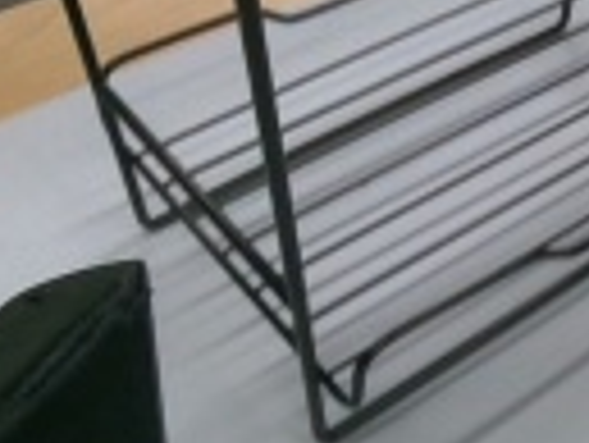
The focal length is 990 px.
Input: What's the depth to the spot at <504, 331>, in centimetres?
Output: Roughly 30.6 centimetres from the viewpoint.
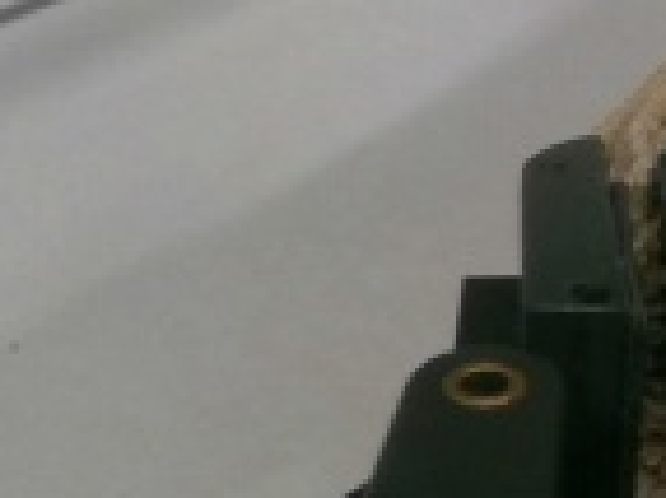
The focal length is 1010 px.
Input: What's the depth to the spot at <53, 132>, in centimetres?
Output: Roughly 16.9 centimetres from the viewpoint.
